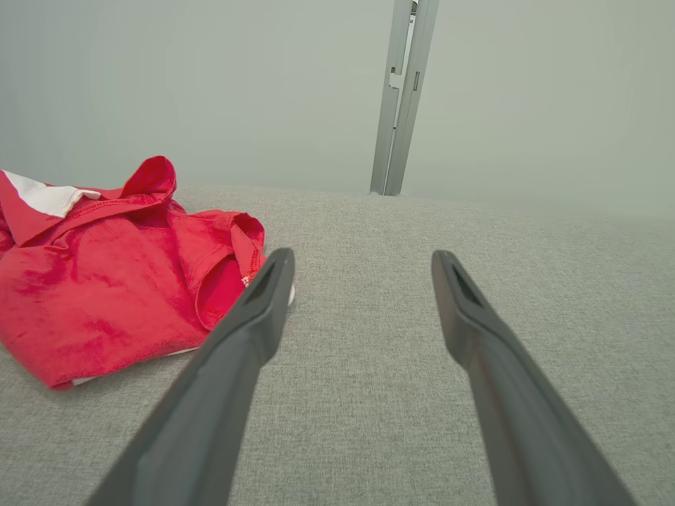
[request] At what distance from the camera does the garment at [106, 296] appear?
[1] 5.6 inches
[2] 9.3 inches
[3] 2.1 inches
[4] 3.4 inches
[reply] 2
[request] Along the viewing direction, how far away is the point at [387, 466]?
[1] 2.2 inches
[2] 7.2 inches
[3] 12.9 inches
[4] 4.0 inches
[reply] 2
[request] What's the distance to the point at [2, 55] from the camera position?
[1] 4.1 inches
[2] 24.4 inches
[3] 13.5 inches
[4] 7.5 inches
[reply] 2
